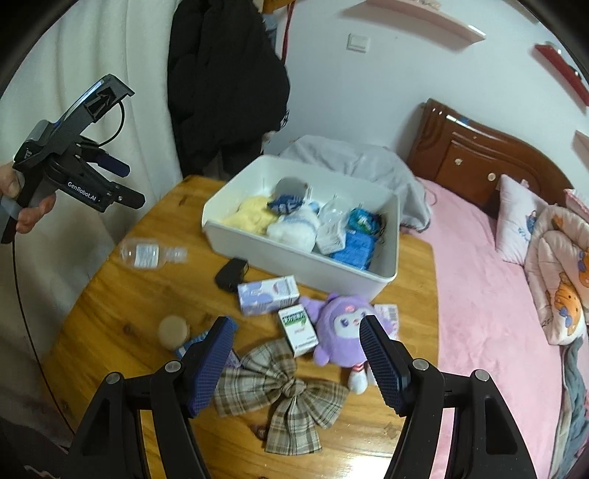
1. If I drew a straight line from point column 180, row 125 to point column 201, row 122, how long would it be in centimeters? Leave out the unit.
6.5
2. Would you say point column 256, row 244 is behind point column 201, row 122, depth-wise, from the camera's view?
no
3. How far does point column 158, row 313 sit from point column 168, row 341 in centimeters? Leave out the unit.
6.0
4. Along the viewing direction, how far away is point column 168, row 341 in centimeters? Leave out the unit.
26.5
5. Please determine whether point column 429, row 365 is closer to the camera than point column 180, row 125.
yes
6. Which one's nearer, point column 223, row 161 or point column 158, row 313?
point column 158, row 313
